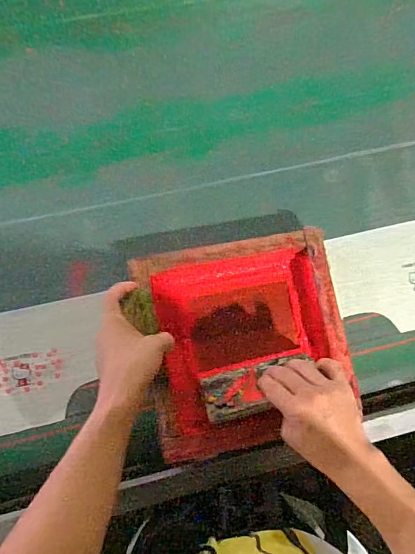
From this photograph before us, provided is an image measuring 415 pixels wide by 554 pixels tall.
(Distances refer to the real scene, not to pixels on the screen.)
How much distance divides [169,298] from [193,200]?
0.539 ft

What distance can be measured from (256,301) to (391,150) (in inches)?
11.14

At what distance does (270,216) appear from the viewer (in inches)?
23.47

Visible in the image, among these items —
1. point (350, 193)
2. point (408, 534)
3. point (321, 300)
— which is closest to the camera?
point (408, 534)

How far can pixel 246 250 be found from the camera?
0.573 m

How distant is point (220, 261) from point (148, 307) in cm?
11.5

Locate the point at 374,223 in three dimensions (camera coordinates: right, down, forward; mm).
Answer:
(253, -76, 643)

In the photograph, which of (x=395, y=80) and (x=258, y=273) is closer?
(x=258, y=273)

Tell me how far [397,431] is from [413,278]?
0.220 meters

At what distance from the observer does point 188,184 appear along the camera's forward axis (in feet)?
2.143

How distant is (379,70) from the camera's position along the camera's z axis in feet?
2.177

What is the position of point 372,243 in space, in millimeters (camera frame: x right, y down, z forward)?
(241, -44, 613)

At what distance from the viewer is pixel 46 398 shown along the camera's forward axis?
1.806 ft

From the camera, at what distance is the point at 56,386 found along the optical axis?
55.5 centimetres

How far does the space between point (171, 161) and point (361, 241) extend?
0.297 metres

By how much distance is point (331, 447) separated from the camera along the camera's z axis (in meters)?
0.405

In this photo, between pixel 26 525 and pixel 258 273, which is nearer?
pixel 26 525

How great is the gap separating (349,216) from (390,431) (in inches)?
12.56

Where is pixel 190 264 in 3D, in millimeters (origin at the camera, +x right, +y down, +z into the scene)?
(-19, -10, 564)

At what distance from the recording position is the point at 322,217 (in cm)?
62.8

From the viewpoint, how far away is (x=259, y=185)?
0.624 meters

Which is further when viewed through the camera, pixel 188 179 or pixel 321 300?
pixel 188 179

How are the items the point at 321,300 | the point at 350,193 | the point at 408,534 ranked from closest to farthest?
1. the point at 408,534
2. the point at 321,300
3. the point at 350,193
